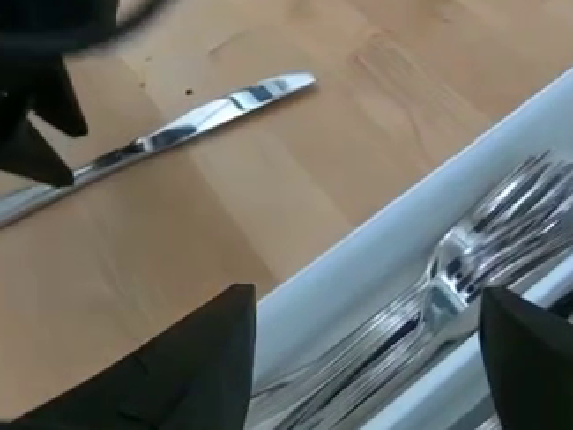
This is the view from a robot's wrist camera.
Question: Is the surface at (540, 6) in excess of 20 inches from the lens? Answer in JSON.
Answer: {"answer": false}

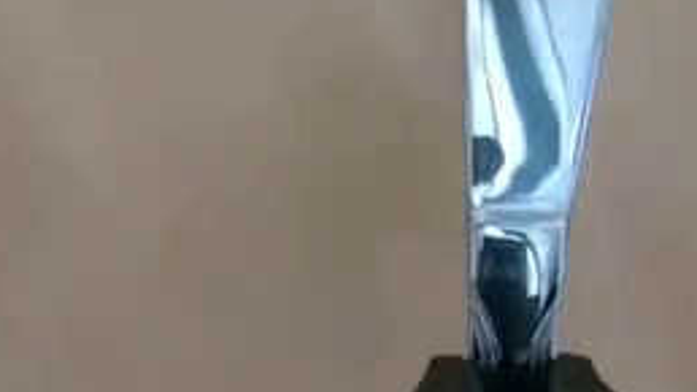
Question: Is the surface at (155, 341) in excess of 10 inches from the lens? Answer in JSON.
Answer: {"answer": false}

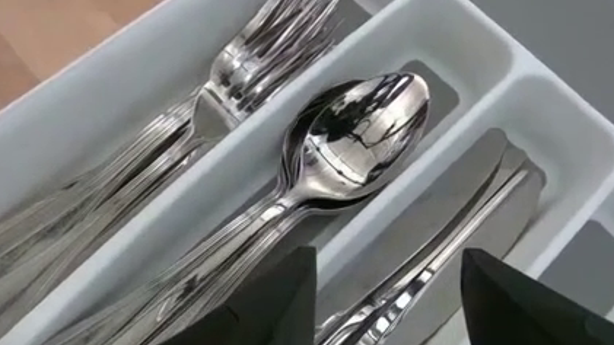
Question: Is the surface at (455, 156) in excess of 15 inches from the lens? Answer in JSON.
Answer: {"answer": false}

